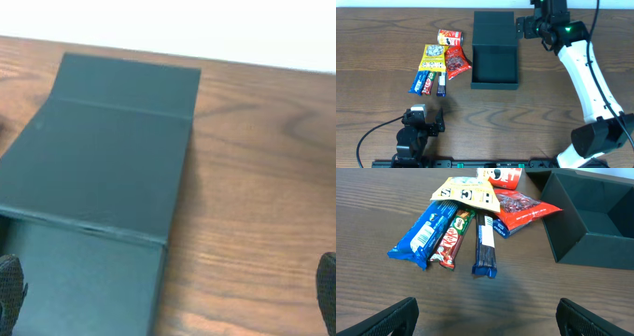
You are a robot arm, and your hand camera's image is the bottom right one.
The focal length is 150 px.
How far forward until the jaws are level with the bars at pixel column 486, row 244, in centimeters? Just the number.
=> 15.3
